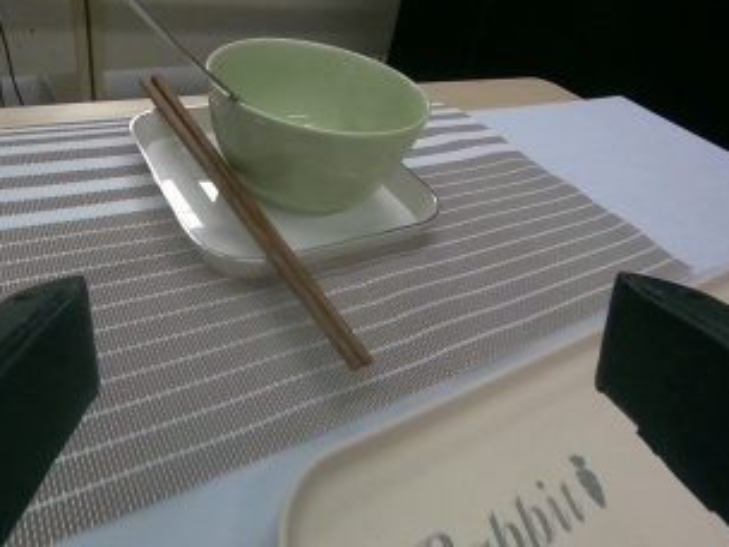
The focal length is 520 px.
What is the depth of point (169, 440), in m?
0.182
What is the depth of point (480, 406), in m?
0.211
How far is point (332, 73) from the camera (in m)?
0.323
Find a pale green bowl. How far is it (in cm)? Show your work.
Position in the image: (317, 133)
Edges: (209, 94), (401, 157)
Span in the image = sqrt((401 - 209)^2 + (157 - 94)^2) = 202 px
True span: about 9.9 cm
Depth = focal length * true span / span in the image = 520 * 9.9 / 202 = 25.5 cm
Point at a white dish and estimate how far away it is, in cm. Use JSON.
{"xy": [392, 217], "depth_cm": 30.8}
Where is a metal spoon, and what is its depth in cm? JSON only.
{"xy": [229, 94], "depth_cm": 24.1}
